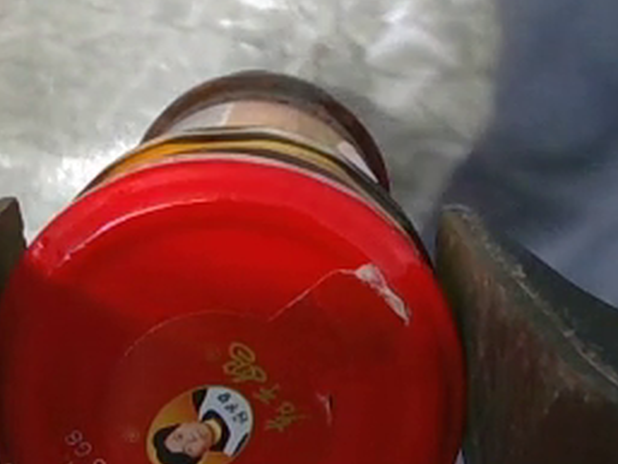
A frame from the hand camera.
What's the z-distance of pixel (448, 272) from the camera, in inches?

approximately 5.8 in

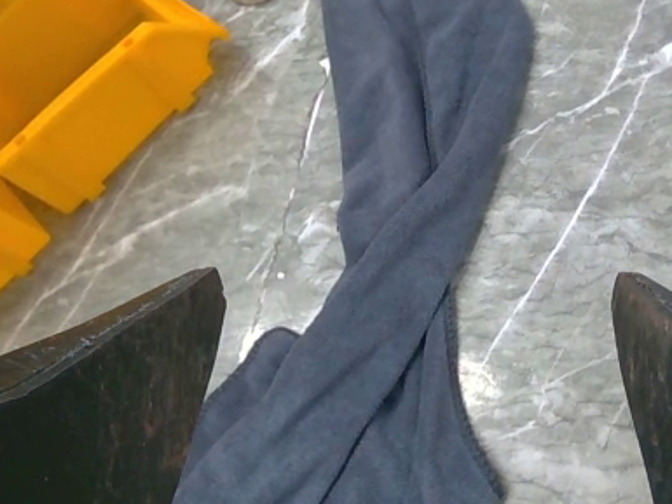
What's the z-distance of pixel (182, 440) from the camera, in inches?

approximately 5.4 in

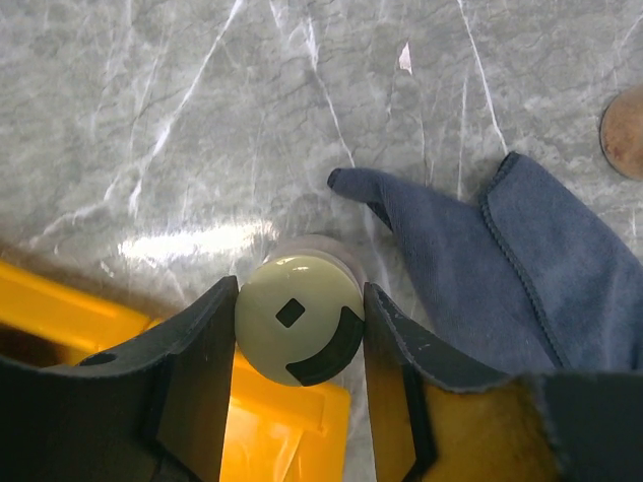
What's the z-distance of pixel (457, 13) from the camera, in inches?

approximately 9.8 in

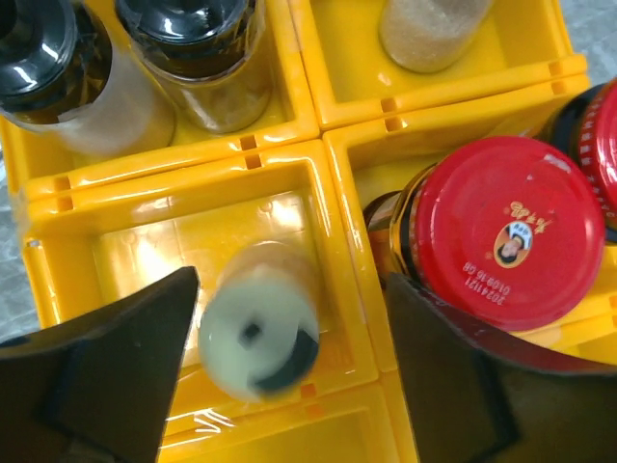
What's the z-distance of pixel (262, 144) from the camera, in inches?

approximately 7.0 in

